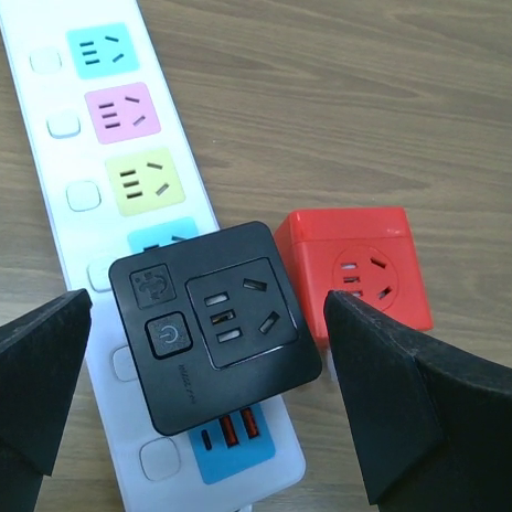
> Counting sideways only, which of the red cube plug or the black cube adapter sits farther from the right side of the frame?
the black cube adapter
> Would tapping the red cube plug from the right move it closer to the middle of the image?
yes
